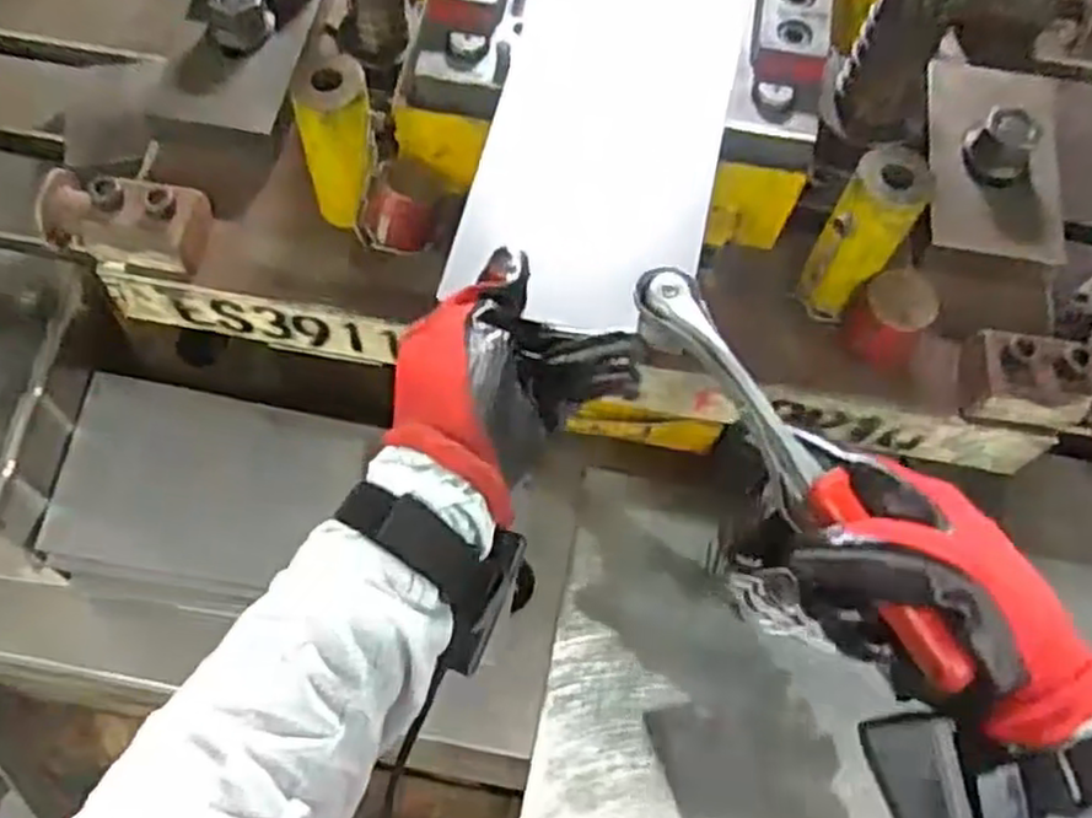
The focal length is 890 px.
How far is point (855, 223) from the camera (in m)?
0.479
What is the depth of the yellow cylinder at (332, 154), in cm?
49.9
